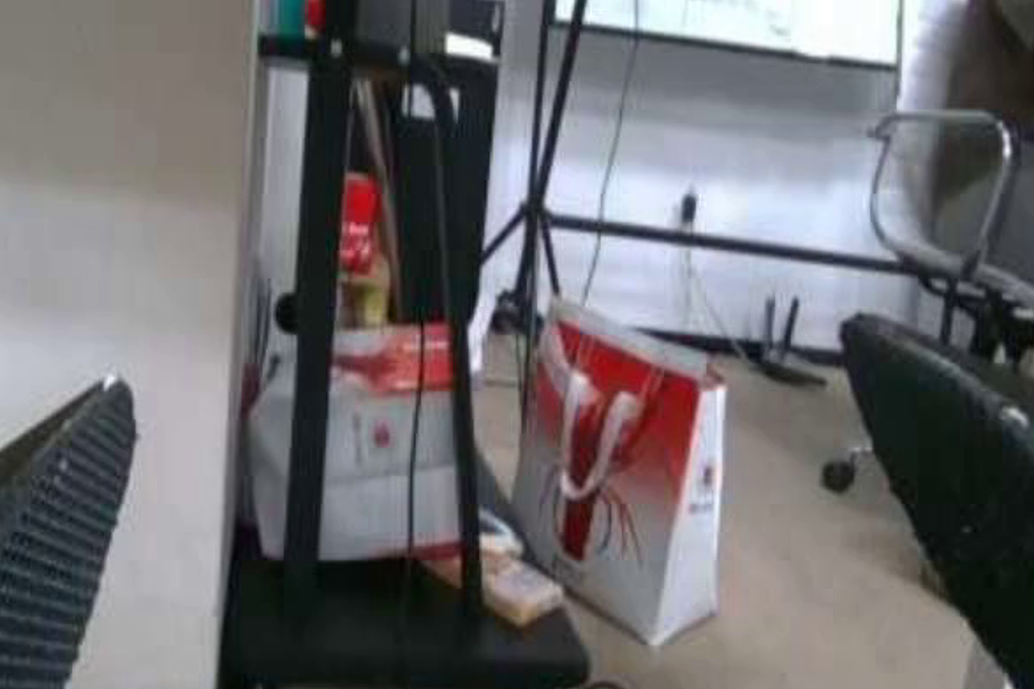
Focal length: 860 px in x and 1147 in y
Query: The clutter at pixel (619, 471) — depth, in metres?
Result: Looks like 1.224 metres.
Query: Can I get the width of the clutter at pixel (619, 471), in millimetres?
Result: Roughly 307 millimetres.
